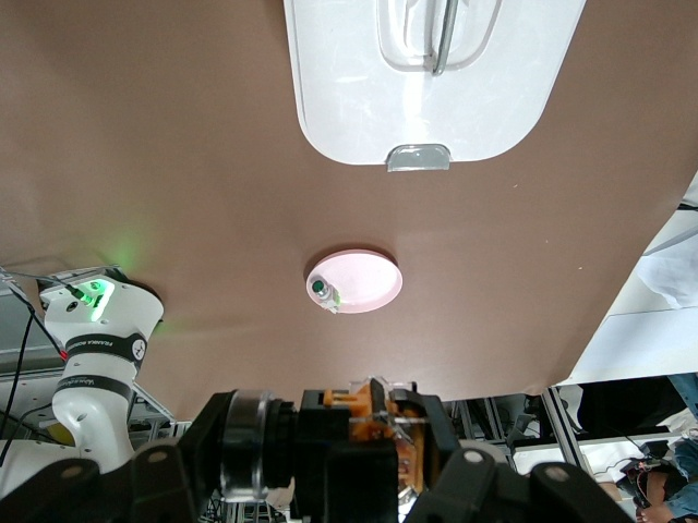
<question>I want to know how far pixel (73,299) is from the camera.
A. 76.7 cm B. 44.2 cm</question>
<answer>A. 76.7 cm</answer>
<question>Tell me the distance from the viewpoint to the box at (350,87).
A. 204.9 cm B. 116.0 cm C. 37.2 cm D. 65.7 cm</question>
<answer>C. 37.2 cm</answer>
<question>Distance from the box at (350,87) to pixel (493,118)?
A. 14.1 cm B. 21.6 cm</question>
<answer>A. 14.1 cm</answer>
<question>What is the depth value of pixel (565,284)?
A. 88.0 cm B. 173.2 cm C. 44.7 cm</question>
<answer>A. 88.0 cm</answer>
